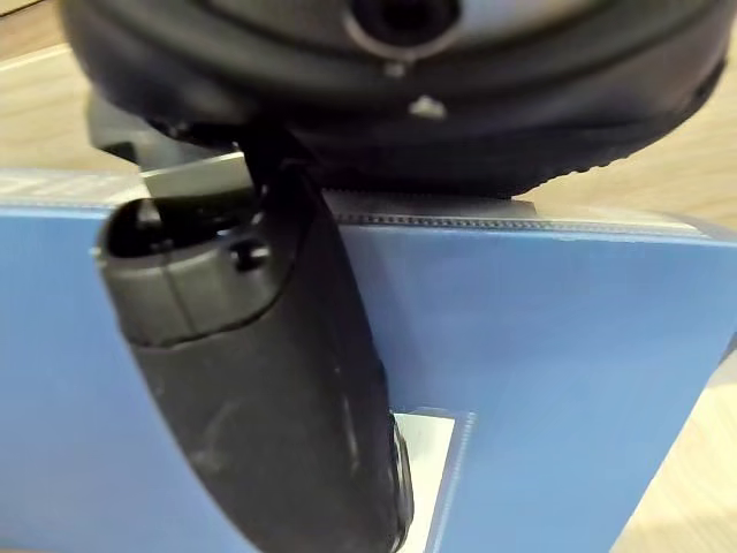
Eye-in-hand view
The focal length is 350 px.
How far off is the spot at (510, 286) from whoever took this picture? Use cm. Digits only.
7.7

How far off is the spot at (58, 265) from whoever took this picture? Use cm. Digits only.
7.3

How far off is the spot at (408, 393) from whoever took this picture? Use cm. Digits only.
9.0

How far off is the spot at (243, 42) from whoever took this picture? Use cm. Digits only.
3.7

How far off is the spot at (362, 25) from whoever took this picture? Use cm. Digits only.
3.6

